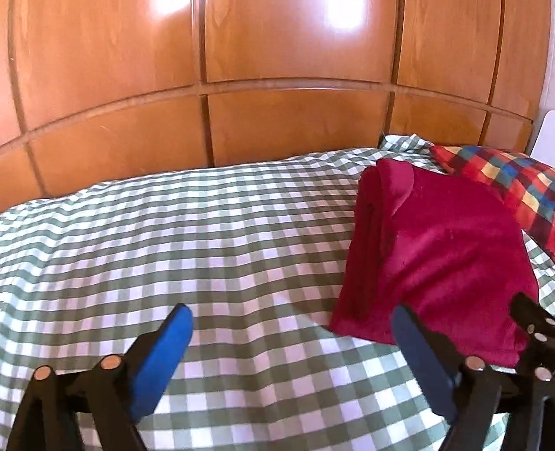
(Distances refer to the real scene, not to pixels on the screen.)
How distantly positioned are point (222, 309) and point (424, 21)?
0.648 meters

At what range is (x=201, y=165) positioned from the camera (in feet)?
1.669

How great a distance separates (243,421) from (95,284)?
0.682 ft

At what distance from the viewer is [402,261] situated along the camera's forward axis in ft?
0.632

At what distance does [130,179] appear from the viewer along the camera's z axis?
1.359 feet

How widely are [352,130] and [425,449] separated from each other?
555 mm

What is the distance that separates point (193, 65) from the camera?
0.392m

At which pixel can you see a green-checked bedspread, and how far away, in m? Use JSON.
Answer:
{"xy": [158, 256], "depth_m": 0.275}

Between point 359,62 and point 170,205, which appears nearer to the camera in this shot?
point 170,205

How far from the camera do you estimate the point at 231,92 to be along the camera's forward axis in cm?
43.8

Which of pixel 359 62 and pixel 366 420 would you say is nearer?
pixel 366 420

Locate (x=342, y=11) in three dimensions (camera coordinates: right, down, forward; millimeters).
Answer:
(112, -393, 377)

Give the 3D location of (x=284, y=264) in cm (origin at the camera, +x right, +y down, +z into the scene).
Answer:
(0.7, 3.9, 27.0)

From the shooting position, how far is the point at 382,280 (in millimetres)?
184

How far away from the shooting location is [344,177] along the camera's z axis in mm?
423

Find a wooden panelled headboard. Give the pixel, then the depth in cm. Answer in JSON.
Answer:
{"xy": [246, 47], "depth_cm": 39.4}

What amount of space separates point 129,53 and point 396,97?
534 mm

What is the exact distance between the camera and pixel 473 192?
0.915 feet

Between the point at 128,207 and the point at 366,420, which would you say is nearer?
the point at 366,420
